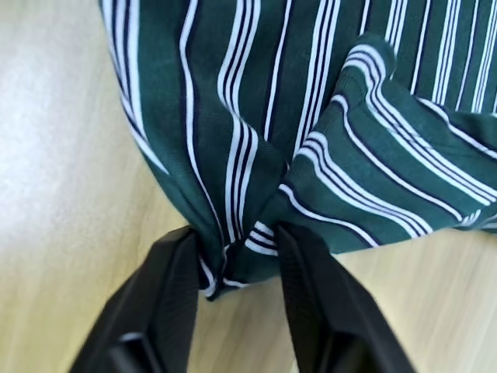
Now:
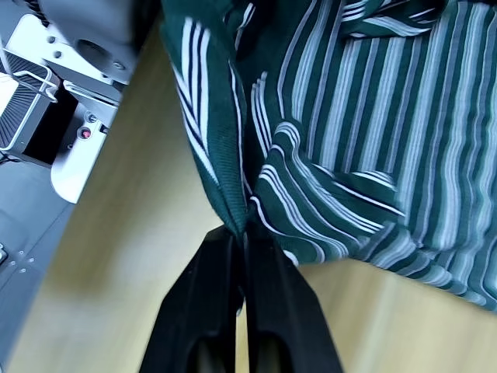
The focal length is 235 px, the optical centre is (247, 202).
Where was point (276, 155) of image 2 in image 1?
moved
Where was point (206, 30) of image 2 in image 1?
moved
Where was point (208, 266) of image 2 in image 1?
on the gripper
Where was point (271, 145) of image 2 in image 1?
moved
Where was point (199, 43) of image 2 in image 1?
moved
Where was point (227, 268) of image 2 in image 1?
on the gripper
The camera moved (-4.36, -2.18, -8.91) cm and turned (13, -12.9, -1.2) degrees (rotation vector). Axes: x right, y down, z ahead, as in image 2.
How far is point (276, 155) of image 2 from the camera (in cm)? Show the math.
In image 1: it moved, so can't triangulate
Depth by eye ~ 15.2 cm
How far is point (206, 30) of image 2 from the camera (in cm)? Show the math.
In image 1: it moved, so can't triangulate
Depth by eye ~ 8.9 cm
